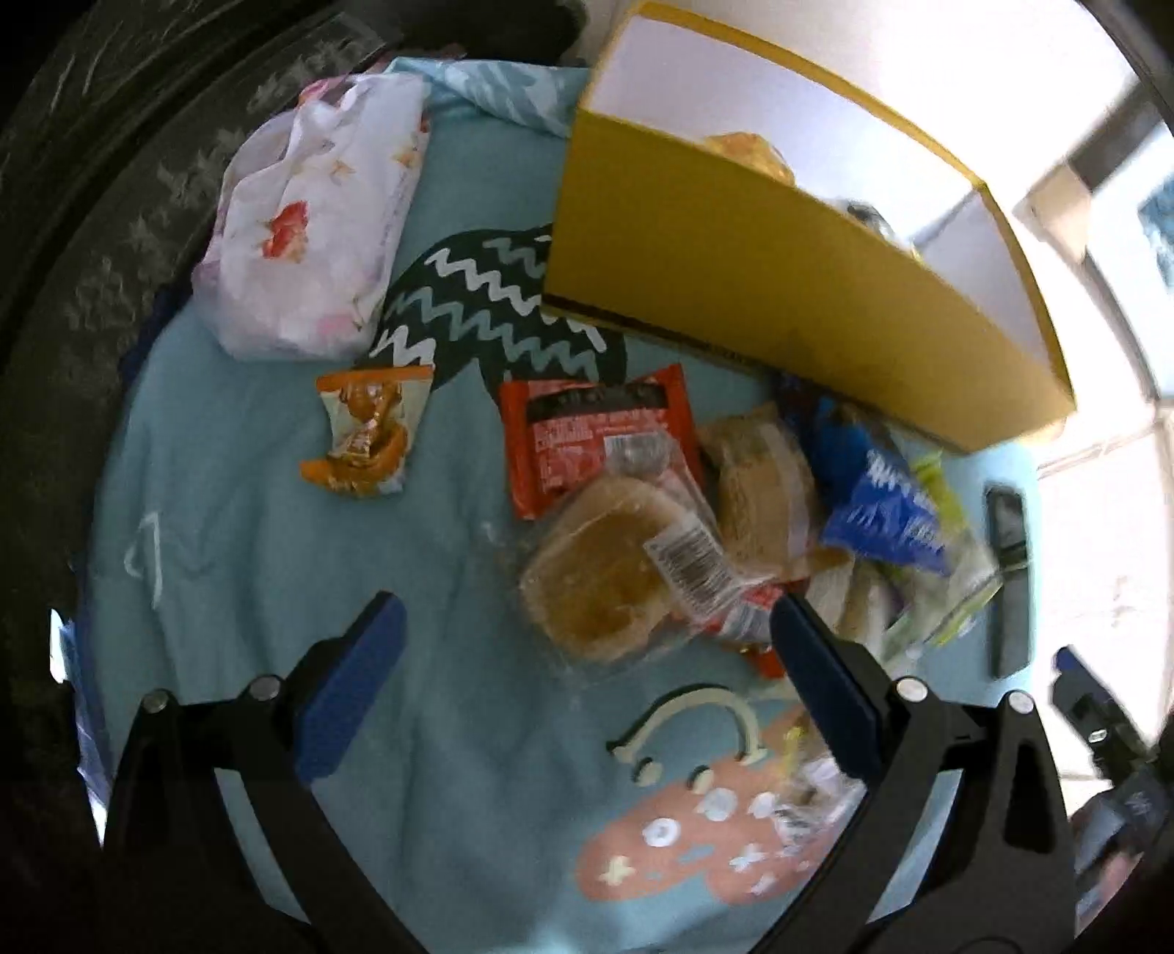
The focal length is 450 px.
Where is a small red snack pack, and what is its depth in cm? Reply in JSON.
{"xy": [564, 428], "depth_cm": 18.9}
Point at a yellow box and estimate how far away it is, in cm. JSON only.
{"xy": [679, 240], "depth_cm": 15.6}
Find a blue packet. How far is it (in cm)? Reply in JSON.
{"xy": [882, 514], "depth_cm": 15.6}
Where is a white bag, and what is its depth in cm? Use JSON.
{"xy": [291, 276], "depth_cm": 16.1}
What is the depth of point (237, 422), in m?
0.174
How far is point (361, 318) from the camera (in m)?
0.186
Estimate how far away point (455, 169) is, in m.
0.237
